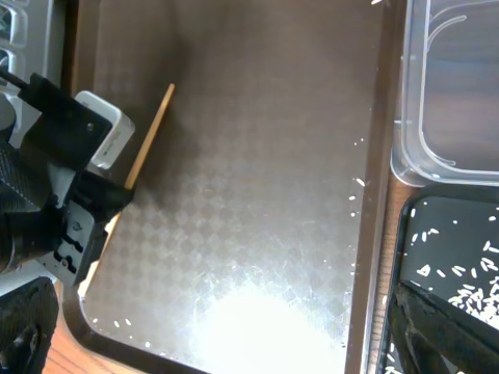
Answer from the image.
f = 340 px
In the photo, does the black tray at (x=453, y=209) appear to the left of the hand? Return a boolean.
false
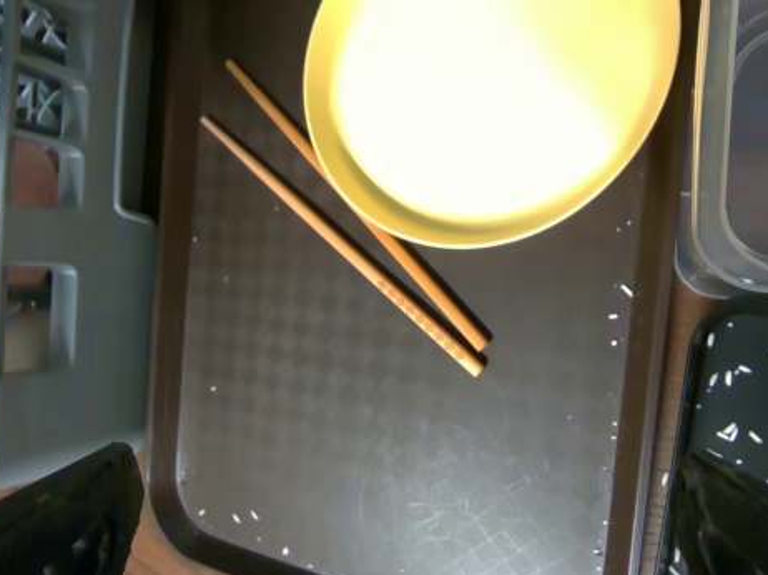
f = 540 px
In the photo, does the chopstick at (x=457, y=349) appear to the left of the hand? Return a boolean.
false
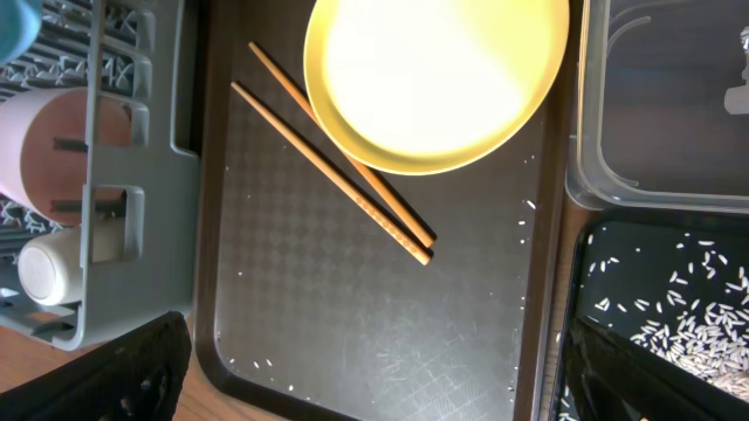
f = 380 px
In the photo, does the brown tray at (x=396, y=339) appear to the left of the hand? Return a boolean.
false
